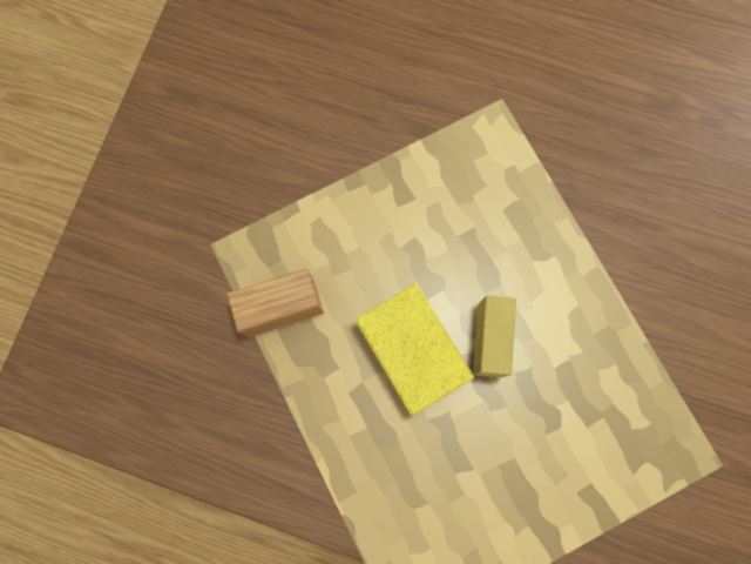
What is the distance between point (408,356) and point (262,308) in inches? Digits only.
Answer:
5
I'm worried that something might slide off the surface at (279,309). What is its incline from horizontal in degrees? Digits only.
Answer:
1
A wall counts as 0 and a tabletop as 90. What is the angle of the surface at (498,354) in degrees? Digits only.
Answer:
90
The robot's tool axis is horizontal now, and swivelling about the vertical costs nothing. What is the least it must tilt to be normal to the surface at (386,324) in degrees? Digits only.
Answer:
90
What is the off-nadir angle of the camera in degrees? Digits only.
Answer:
11
